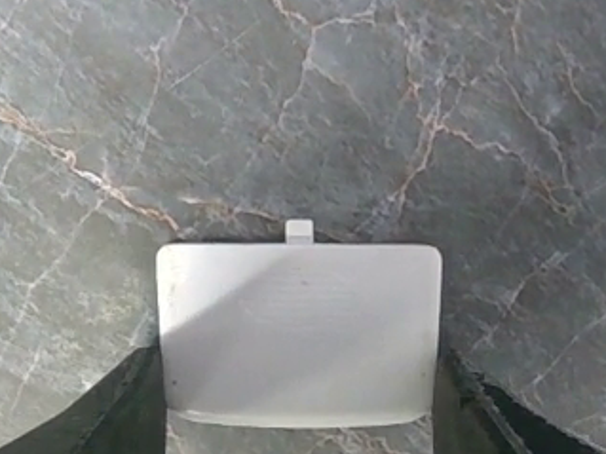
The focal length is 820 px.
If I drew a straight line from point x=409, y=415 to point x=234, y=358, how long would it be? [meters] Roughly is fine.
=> 0.03m
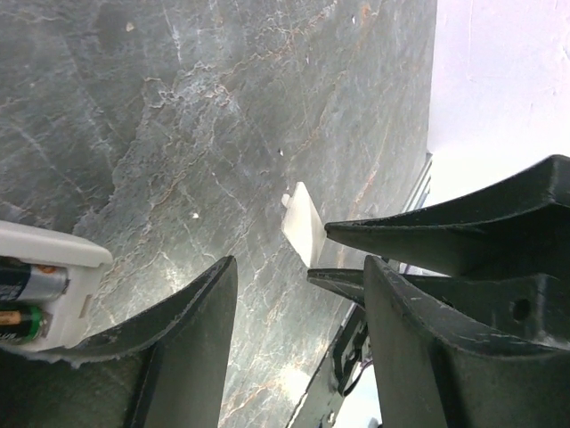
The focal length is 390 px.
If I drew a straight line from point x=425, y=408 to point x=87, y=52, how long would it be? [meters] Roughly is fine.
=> 0.13m
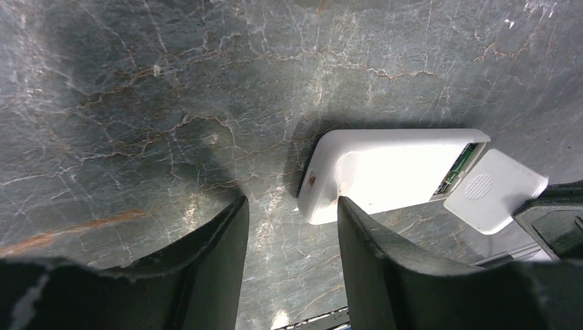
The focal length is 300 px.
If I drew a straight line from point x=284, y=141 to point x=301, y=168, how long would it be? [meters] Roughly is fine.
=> 0.02m
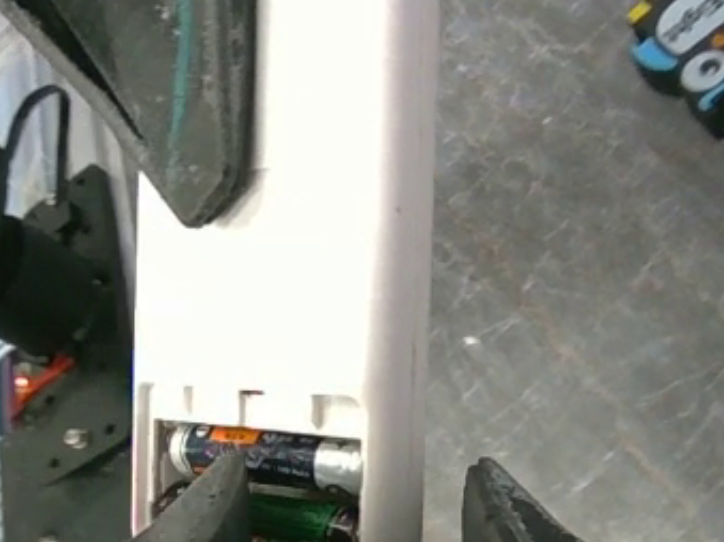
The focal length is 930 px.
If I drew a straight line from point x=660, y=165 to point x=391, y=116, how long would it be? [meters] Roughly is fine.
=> 0.27m
